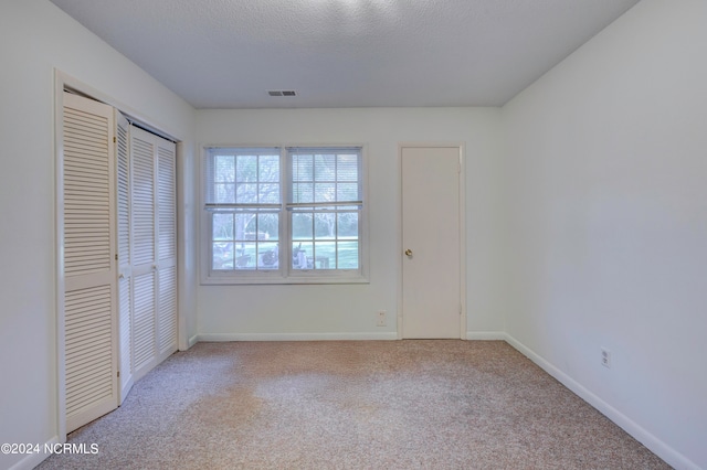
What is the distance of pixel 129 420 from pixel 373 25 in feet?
9.49

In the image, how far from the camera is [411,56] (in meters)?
2.33

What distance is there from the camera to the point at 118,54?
2.27 meters

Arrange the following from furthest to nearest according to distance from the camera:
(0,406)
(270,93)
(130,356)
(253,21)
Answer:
(270,93) → (130,356) → (253,21) → (0,406)

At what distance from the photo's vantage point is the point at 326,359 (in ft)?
9.70

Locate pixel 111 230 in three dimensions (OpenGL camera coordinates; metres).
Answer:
(-1.59, 0.03, -2.12)

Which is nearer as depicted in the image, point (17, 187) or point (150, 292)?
point (17, 187)

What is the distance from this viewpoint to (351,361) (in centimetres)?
290

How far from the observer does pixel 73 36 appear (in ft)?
6.24

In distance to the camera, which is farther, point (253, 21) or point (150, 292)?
point (150, 292)

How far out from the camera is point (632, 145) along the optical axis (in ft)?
6.10

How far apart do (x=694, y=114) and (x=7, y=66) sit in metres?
3.27

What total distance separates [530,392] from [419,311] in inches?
49.9

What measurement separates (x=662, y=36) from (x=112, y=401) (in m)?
3.88

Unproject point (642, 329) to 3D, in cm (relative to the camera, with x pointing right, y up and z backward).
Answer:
(161, -53, -180)

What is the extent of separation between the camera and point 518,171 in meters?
3.08

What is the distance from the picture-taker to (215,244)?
11.3 feet

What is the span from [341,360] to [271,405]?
86 centimetres

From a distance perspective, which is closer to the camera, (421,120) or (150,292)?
(150,292)

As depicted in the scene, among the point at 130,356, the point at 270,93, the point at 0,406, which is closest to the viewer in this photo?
the point at 0,406

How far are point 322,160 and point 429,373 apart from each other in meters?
2.29

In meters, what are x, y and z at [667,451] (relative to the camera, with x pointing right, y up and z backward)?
(1.61, -1.11, -1.65)

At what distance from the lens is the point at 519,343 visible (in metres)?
3.10
